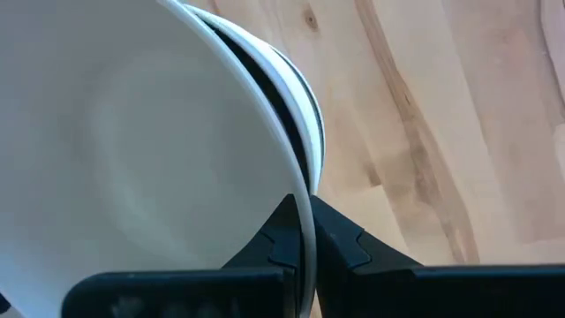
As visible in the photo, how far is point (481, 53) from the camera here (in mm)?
217

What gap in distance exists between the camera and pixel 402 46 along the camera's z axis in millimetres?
227

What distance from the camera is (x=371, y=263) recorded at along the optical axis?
60mm

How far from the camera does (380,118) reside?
0.809 feet

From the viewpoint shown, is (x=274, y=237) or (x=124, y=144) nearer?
(x=274, y=237)

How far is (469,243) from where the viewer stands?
0.856 ft

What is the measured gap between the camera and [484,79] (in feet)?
0.73

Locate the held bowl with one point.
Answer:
[132, 159]

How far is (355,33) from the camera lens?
0.23m

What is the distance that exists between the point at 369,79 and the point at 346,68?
0.84 inches

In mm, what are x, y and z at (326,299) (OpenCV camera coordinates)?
(12, 39, 79)

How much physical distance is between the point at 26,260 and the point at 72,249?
0.73 inches

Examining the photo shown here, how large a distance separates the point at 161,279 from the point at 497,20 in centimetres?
27.2

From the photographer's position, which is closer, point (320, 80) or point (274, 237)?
point (274, 237)

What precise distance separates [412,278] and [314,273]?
0.05 m

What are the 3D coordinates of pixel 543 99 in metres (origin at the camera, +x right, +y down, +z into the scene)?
(0.200, -0.045, 0.217)

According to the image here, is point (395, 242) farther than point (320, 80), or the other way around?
point (395, 242)

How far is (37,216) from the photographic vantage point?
14.4 centimetres
